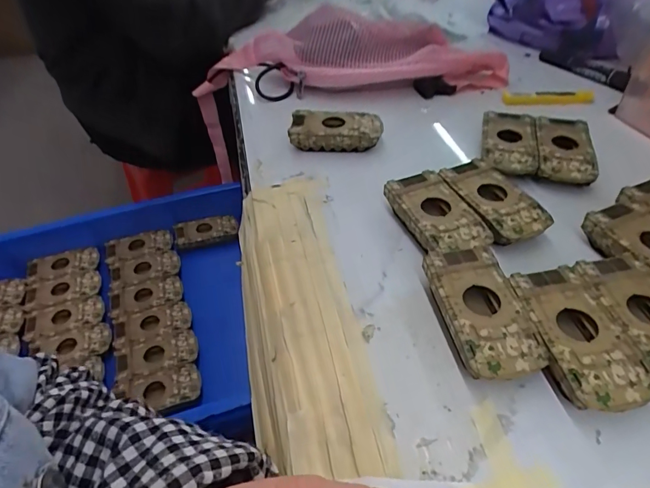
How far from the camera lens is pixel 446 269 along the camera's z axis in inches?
11.91

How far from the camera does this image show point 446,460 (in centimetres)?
23.9

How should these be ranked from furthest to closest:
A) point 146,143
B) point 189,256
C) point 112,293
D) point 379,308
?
point 146,143
point 189,256
point 112,293
point 379,308

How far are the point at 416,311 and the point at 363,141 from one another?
199 mm

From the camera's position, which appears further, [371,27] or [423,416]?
[371,27]

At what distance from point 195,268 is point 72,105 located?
20.16 inches

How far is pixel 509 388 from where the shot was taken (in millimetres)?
266

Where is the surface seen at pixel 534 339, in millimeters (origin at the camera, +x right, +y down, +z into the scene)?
(129, 59, 266)

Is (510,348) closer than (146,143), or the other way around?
(510,348)

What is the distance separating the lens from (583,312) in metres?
0.276

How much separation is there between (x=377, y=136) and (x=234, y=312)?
0.309 metres

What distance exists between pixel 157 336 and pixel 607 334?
0.490m

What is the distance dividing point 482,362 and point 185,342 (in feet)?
1.328

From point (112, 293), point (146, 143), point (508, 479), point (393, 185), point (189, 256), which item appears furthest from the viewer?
point (146, 143)

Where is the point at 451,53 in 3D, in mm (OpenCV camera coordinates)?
(157, -237, 535)

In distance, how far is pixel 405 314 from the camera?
309mm

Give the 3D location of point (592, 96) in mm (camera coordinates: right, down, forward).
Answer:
(317, -174, 510)

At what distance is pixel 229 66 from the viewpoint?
0.612 metres

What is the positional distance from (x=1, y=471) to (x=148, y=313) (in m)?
0.434

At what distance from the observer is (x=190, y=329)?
0.568 metres

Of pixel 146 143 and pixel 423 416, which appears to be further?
pixel 146 143

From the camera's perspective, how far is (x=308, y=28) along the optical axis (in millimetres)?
515

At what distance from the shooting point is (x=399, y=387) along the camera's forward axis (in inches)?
10.62
